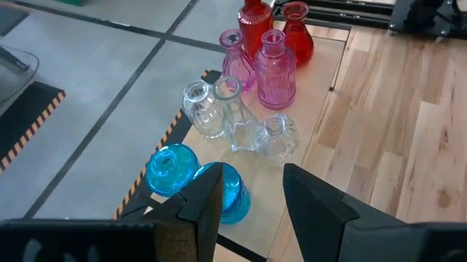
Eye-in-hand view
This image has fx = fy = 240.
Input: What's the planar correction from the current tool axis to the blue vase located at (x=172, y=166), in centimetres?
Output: It's 8.6 cm to the left and 8.0 cm down.
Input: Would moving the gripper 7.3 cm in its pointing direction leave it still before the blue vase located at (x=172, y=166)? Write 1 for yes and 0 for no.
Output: 1
